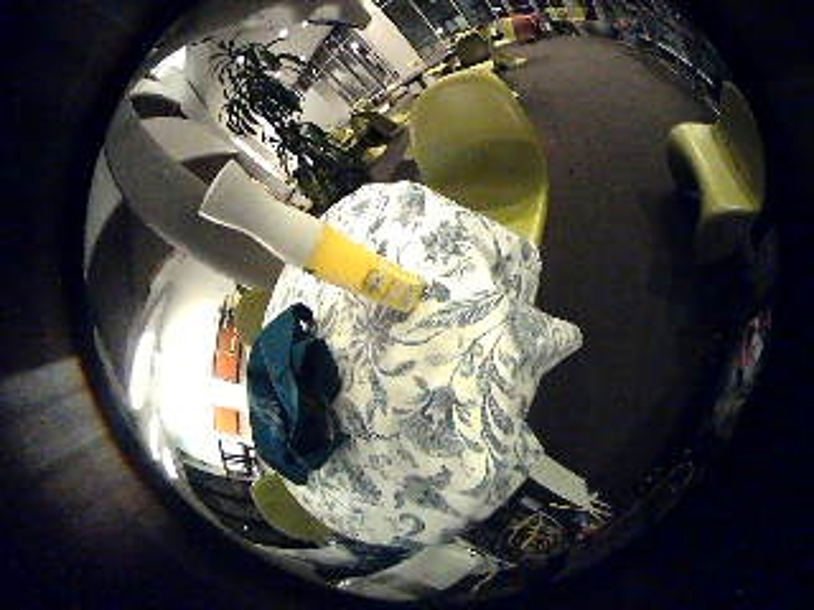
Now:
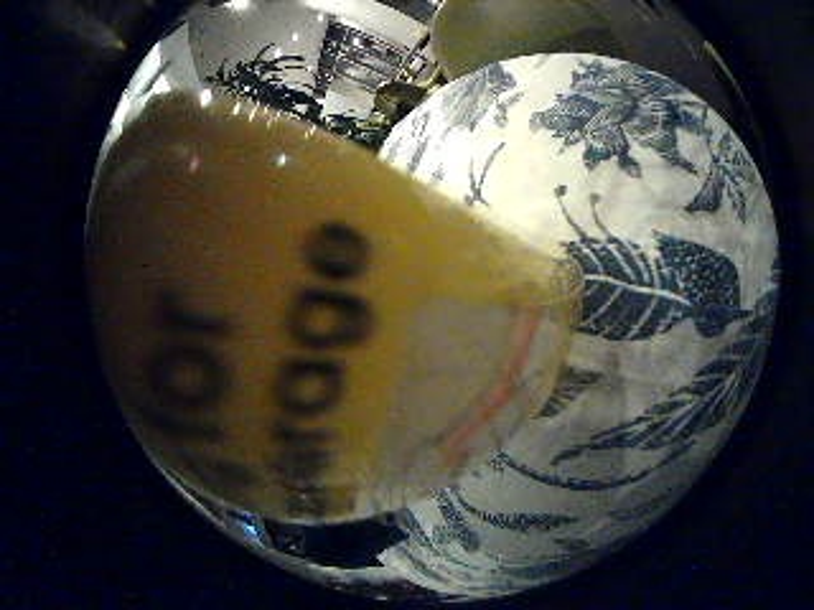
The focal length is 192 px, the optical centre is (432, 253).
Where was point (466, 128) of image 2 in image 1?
[401, 225]
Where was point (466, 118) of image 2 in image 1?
[403, 219]
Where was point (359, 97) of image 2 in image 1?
[337, 106]
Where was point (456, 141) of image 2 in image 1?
[396, 229]
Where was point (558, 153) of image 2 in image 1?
[421, 252]
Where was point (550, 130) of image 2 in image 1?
[422, 243]
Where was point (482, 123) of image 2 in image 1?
[407, 227]
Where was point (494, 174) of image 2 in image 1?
[404, 252]
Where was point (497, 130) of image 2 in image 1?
[410, 234]
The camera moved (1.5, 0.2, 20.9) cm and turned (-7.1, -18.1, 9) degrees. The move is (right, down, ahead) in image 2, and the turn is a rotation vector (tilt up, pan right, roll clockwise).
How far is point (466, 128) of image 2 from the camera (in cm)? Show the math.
Match in image 1: (401, 225)
Lens distortion: too large to triangulate
Depth ≈ 12.9 cm
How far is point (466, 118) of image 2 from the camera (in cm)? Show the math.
Match in image 1: (403, 219)
Lens distortion: too large to triangulate
Depth ≈ 13.3 cm
